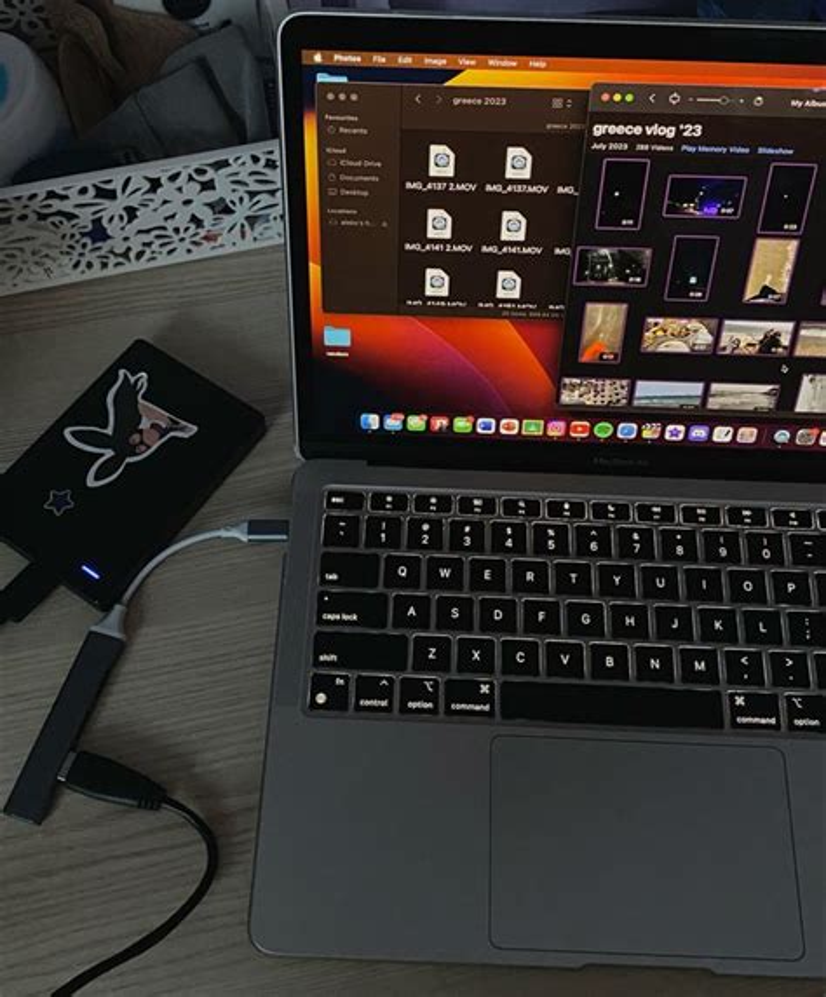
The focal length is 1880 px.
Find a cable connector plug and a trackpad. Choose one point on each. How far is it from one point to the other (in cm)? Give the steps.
Cable connector plug: pixel (110, 781), depth ≈ 76.4 cm
Trackpad: pixel (643, 849), depth ≈ 74.0 cm
Gap across the image ≈ 21.5 cm
Depth gap = 76.4 - 74.0 = 2.4 cm
Straight-line distance = √(gap across the image² + depth gap²) = √(21.5² + 2.4²) = 21.6 cm
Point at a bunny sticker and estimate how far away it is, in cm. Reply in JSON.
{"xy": [126, 429], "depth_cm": 86.1}
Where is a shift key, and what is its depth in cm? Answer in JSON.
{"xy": [361, 651], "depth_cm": 77.8}
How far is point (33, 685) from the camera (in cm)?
79.9
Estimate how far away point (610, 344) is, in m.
0.789
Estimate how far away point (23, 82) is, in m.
0.887
